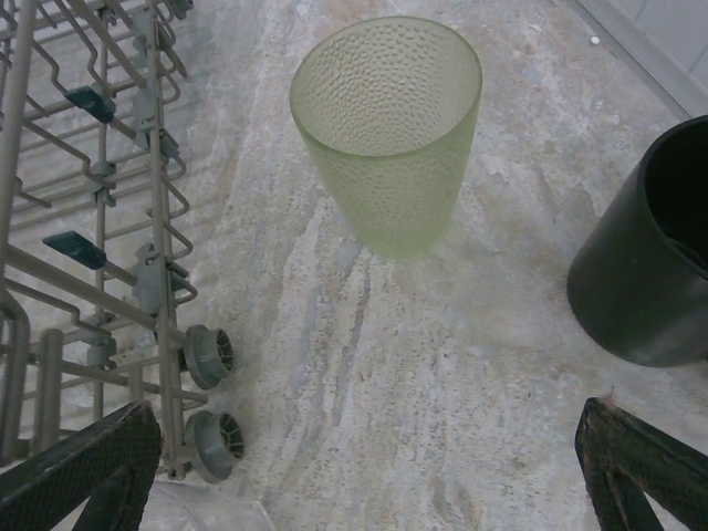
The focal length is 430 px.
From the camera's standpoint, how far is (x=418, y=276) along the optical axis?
0.261 metres

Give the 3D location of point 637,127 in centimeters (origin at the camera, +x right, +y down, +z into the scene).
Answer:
(18.3, -9.1, 28.1)

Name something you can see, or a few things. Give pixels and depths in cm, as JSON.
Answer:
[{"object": "black mug", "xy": [646, 266], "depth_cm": 16.2}, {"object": "green tumbler", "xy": [388, 133], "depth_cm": 23.7}]

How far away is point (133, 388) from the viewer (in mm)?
157

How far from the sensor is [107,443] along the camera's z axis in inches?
3.04

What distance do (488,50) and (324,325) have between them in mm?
244

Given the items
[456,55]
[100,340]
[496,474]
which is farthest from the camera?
[100,340]

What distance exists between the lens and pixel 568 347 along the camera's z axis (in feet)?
0.758

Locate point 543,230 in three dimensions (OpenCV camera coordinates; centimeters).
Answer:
(11.2, -2.1, 26.1)

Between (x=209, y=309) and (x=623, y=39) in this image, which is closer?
(x=209, y=309)

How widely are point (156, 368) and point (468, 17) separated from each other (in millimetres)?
348

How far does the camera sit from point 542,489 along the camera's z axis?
0.676ft

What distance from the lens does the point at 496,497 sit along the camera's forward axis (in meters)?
0.207

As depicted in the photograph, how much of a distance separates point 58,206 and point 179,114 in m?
0.117

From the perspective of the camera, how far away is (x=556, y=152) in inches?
11.11

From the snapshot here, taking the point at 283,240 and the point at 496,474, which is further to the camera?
the point at 283,240

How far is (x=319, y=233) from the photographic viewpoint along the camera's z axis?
284 millimetres

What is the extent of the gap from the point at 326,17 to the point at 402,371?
12.20 inches
